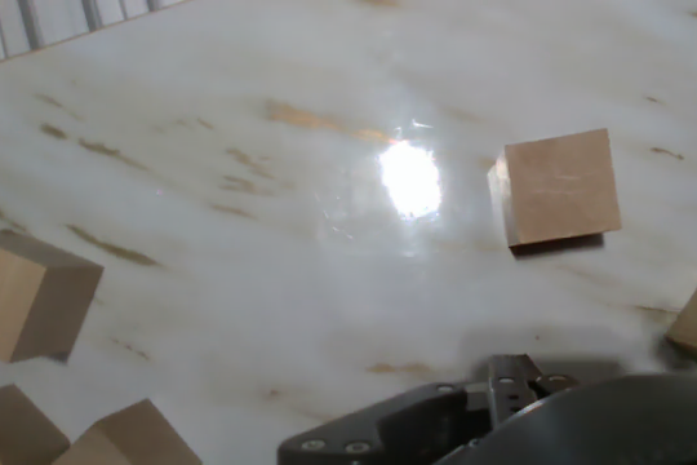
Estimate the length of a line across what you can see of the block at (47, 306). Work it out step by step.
Actual size: about 7.2 cm
Opposite edges: (47, 244), (47, 354)
Apparent size = 354 - 244 = 110 px
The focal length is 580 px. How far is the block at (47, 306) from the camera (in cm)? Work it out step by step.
Distance from the camera = focal length * actual size / apparent size = 580 * 7.2 / 110 = 38.0 cm
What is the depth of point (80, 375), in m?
0.399
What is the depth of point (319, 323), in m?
0.395
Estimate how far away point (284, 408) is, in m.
0.392
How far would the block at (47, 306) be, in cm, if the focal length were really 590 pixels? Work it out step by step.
Distance from the camera = focal length * actual size / apparent size = 590 * 7.2 / 110 = 38.6 cm
